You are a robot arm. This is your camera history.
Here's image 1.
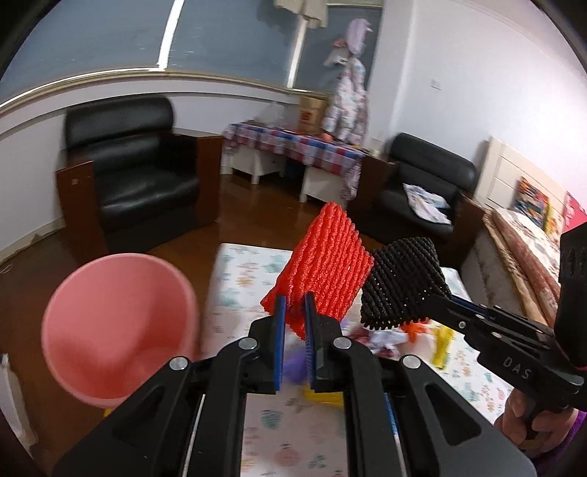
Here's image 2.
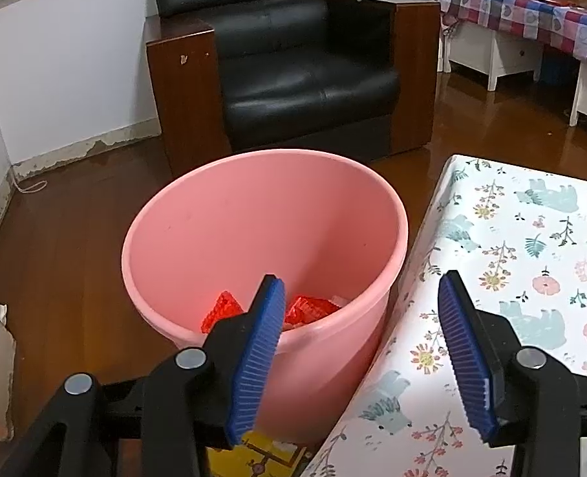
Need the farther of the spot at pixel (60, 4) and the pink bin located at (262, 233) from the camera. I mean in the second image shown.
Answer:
The spot at pixel (60, 4).
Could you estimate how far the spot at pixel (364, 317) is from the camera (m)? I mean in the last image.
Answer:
0.250 m.
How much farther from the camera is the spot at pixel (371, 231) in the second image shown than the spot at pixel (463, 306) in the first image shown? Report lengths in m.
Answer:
0.218 m.
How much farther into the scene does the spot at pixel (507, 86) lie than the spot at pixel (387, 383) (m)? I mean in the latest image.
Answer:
1.608 m.
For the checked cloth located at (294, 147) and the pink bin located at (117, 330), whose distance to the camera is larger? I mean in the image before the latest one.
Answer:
The checked cloth.
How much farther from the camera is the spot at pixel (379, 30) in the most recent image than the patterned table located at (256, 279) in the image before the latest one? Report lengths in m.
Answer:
0.770 m.
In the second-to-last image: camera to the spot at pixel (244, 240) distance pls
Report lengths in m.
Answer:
1.266 m.
